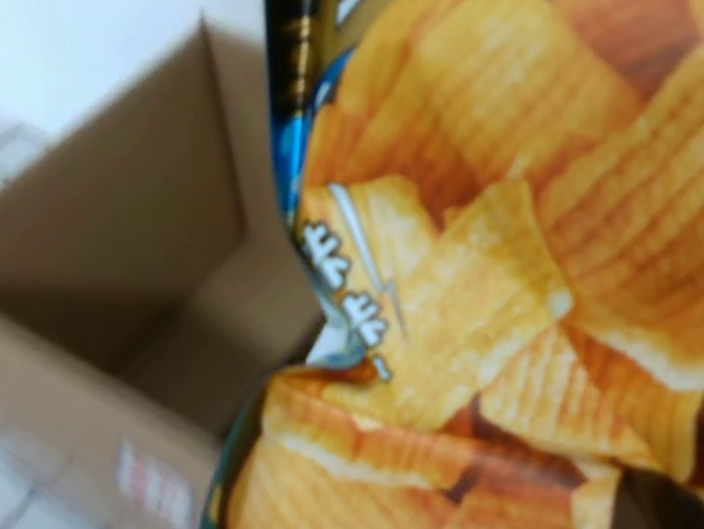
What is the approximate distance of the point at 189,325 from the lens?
0.527 meters

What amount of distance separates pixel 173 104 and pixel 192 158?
3.9 centimetres

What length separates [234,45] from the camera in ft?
1.523

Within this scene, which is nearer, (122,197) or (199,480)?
(199,480)

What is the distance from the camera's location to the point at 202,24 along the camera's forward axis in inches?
18.14

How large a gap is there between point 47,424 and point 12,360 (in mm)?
41

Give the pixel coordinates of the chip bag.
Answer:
(525, 291)

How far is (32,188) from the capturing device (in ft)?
1.334

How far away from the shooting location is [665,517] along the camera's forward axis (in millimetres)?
101

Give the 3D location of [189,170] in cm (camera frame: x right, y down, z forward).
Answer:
(-8.9, -5.2, 49.9)

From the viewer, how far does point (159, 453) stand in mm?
301

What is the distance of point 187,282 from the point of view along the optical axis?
535mm

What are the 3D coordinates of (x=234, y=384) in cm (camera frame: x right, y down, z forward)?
(-6.5, 6.6, 49.7)

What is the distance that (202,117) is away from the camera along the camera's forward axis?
49.1 cm

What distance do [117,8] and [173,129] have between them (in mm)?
112

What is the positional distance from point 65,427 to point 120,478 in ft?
0.095

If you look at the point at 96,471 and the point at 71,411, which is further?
the point at 96,471

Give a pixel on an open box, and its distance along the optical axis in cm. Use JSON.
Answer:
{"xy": [107, 291], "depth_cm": 47.6}

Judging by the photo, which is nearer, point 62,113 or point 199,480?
point 199,480
